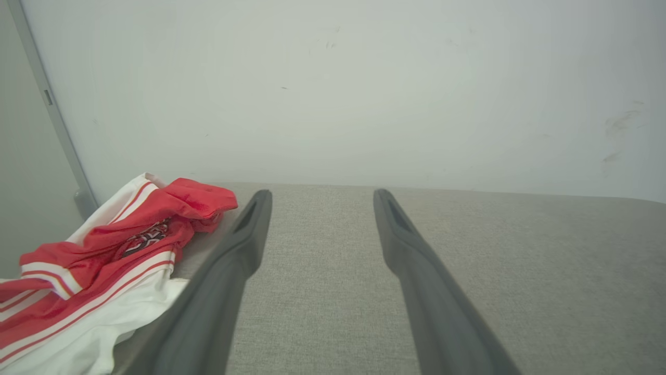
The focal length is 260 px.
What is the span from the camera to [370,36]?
0.547 m

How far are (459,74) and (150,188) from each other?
62.6 centimetres

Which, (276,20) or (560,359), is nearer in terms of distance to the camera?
(560,359)

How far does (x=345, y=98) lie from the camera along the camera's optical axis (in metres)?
0.606

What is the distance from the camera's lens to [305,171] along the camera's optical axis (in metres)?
0.694

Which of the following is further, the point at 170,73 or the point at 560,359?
the point at 170,73

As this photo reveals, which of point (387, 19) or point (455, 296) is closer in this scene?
point (455, 296)

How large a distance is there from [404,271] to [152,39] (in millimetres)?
740

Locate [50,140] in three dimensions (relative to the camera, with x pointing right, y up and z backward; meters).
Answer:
(-0.726, 0.105, -0.625)

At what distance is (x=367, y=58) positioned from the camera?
566 millimetres

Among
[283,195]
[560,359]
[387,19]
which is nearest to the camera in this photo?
[560,359]

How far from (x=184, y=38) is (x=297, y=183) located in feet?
1.422

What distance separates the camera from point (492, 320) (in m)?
0.232

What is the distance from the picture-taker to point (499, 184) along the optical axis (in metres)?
0.685

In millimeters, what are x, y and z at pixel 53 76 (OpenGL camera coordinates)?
(-703, 267, -606)

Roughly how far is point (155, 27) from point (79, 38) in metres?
0.203

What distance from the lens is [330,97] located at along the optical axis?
0.607 meters

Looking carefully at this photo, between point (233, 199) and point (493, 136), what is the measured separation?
0.630 meters

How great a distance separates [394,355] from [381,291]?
62 millimetres

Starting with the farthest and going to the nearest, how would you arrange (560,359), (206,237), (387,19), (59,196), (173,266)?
(59,196) → (387,19) → (206,237) → (173,266) → (560,359)

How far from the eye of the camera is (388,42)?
1.805ft

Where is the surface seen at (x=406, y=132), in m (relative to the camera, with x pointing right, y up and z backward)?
(0.192, 0.120, -0.634)

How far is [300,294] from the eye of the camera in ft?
0.850
